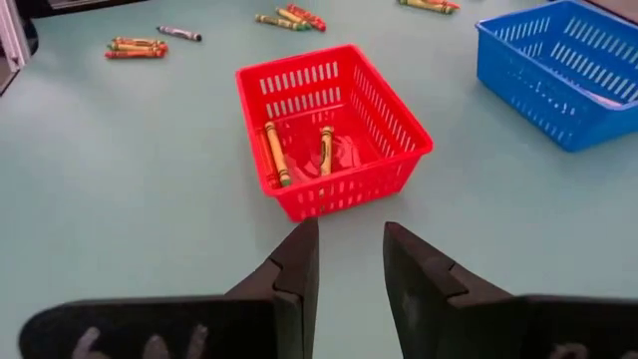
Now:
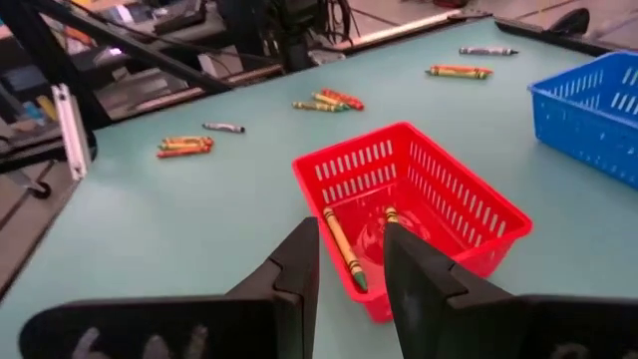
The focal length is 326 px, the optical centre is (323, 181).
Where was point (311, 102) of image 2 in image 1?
[274, 16]
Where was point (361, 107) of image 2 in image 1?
[323, 28]
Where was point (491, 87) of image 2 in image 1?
[454, 24]
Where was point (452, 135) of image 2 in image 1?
[403, 66]
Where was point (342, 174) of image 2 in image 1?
[287, 90]
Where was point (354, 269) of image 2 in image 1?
[282, 177]
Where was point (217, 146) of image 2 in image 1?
[171, 52]
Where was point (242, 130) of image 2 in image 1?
[199, 38]
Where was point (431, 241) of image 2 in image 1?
[357, 160]
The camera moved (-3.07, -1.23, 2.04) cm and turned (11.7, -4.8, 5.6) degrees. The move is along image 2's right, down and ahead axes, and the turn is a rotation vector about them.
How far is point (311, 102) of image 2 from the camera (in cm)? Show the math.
In image 1: (274, 16)
Lens distortion: small
With the camera's turn undone = (274, 16) rotated by (-11.7, 4.8, -5.6) degrees = (293, 98)
Shift in x = 293 - 311 = -18 px
Pixels from centre = 293 - 323 = -30 px
Depth = (focal length · move right - pixels from centre · move ahead) / shift = (326 · (-3.07) - (-30) · 2.04) / (-18) = (-1000.82 - (-61.2)) / (-18) = -939.62 / (-18) = 52.2 cm
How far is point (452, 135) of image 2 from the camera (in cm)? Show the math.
In image 1: (403, 66)
Lens distortion: small
With the camera's turn undone = (403, 66) rotated by (-11.7, 4.8, -5.6) degrees = (420, 127)
Shift in x = 420 - 452 = -32 px
Pixels from centre = 420 - 323 = 97 px
Depth = (focal length · move right - pixels from centre · move ahead) / shift = (326 · (-3.07) - 97 · 2.04) / (-32) = (-1000.82 - 197.88) / (-32) = -1198.7 / (-32) = 37.5 cm
